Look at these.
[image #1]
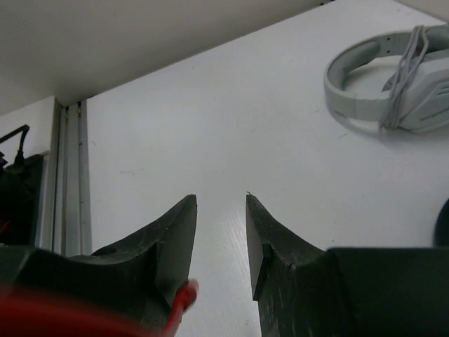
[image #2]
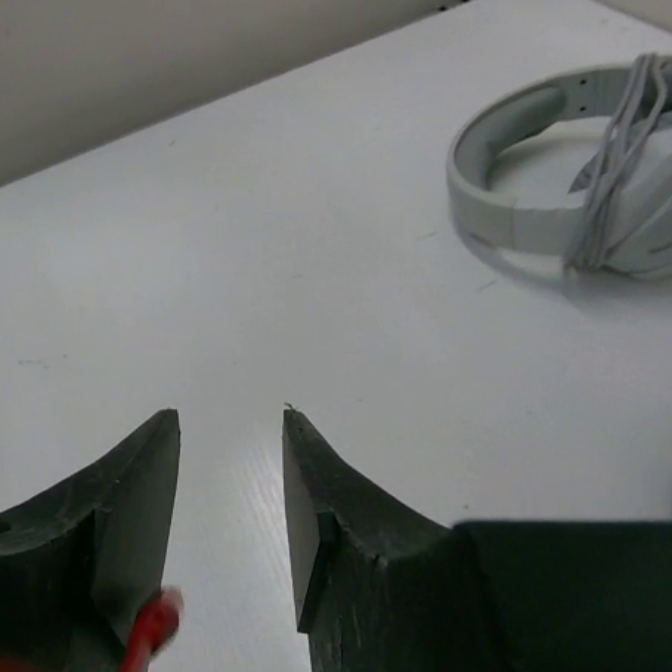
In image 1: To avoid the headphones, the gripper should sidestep left.
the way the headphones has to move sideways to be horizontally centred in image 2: left.
